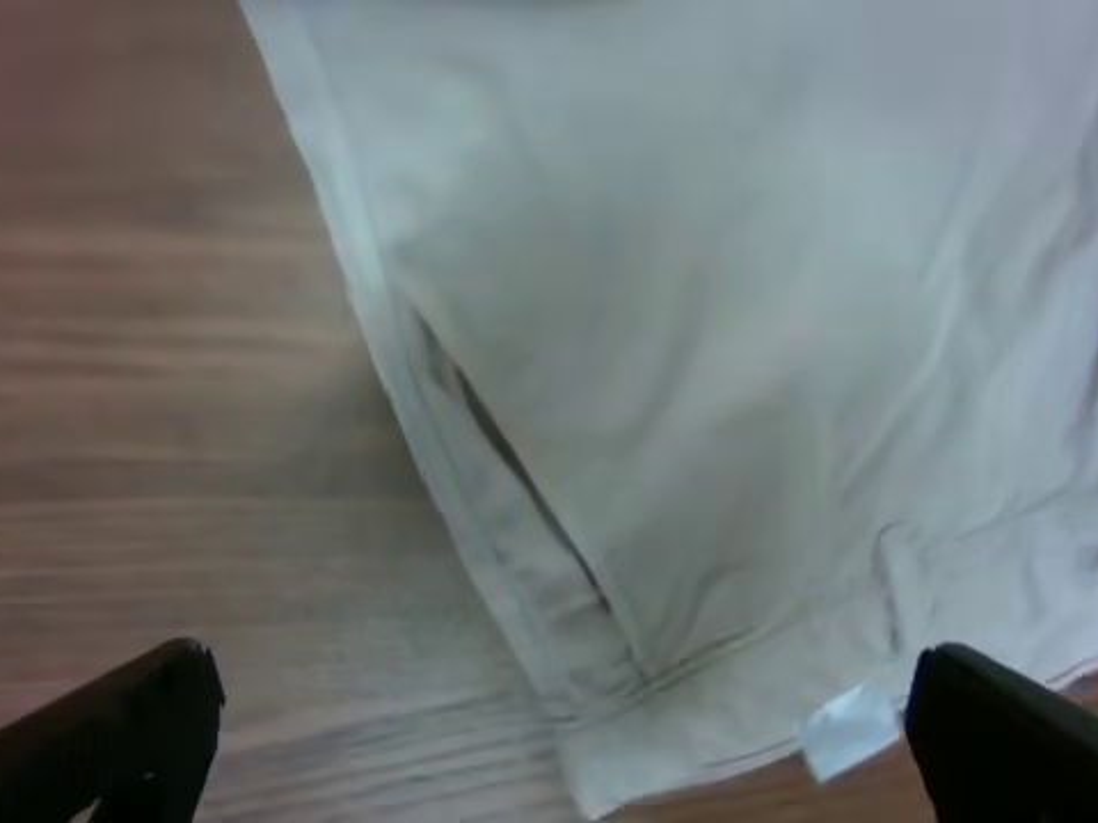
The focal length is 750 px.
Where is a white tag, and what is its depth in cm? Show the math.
Pixel: (842, 732)
Opposite edges: (804, 755), (891, 704)
Size in the image = √((891 − 804)² + (755 − 704)²) = 101 px
Real size ≈ 3.8 cm
Depth = focal length × real size / size in the image = 750 × 3.8 / 101 = 28.2 cm
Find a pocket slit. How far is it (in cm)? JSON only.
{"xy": [488, 426], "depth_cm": 24.0}
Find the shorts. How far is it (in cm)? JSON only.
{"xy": [799, 300], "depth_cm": 24.3}
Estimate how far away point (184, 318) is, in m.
0.223
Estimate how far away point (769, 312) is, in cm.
24.2
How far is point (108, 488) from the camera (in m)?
0.230
